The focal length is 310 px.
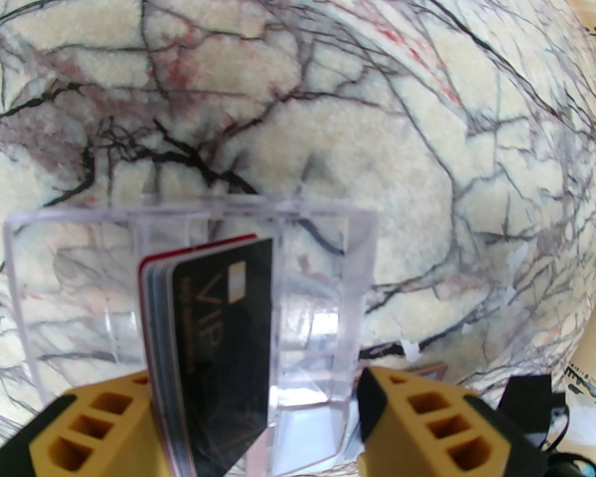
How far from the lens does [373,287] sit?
16.6 centimetres

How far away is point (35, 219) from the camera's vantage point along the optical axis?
0.120m

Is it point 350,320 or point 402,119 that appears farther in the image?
point 350,320

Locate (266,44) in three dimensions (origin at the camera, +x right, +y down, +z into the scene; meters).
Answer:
(-0.002, -0.083, 0.122)

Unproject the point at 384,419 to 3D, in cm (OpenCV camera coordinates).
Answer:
(3.0, 5.1, 6.7)

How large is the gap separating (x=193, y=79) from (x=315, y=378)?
0.585 ft

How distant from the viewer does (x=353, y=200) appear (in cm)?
14.9

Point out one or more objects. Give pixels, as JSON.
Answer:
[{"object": "small clear plastic box", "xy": [326, 261]}, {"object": "red card", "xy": [186, 249]}]

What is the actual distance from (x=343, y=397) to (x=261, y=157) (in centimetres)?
15.7

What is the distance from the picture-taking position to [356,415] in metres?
0.183

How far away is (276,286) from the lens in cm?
15.3

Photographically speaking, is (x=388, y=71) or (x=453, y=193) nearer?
(x=388, y=71)

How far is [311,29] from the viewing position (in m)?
0.123

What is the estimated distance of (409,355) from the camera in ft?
0.621

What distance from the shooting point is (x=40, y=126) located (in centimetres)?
11.0

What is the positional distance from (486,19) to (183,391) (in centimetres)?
26.6

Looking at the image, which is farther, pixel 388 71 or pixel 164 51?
pixel 388 71

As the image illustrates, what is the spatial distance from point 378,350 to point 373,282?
5.3 cm
